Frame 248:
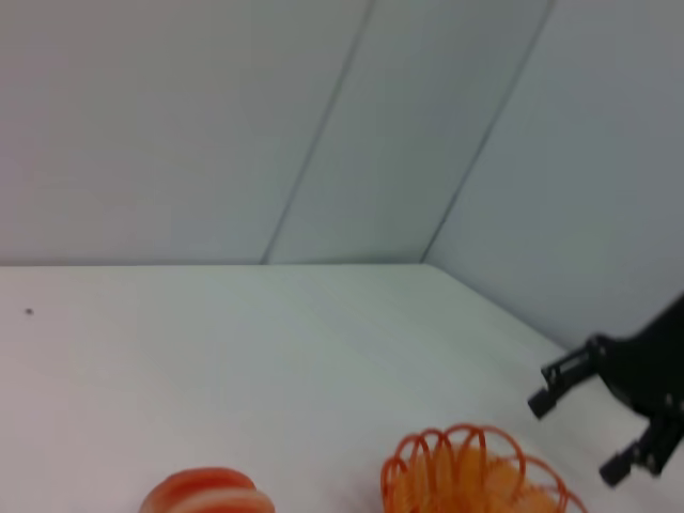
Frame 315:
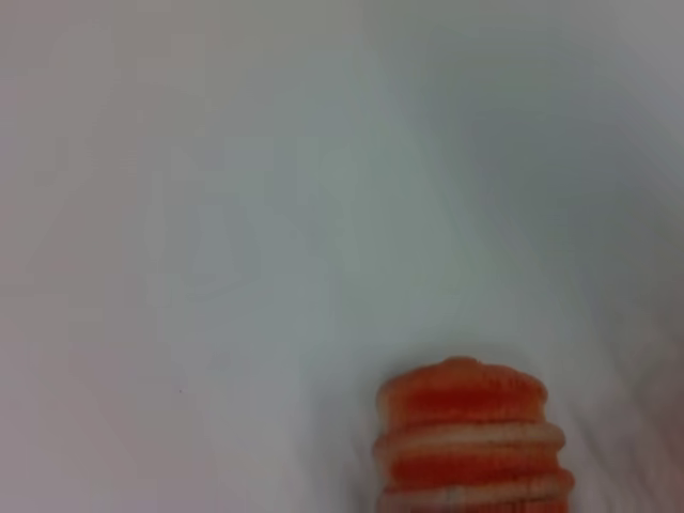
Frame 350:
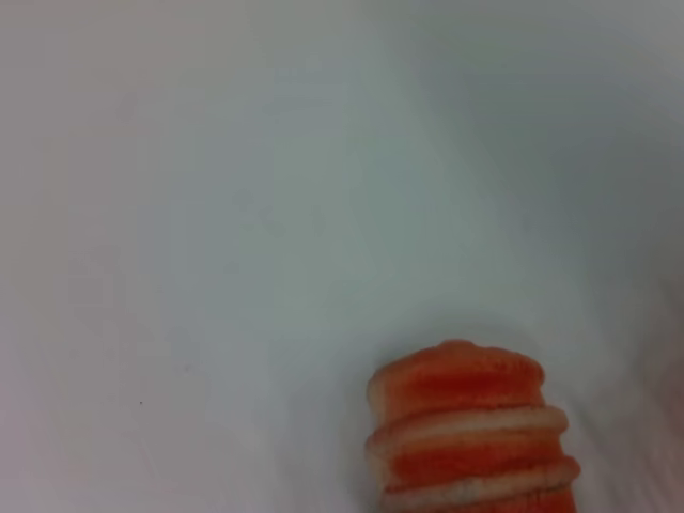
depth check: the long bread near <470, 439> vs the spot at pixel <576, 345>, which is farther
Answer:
spot at pixel <576, 345>
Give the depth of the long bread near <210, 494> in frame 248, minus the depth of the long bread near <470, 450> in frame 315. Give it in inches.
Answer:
3.1
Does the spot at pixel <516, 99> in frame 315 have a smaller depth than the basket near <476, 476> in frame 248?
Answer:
Yep
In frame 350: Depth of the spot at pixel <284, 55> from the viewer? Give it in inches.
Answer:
10.1
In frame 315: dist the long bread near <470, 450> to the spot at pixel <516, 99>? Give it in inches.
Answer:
6.4
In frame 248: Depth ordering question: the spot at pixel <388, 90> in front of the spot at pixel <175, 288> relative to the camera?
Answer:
Nope
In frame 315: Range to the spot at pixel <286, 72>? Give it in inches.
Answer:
10.7
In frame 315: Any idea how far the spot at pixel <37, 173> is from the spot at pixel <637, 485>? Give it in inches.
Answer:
9.6
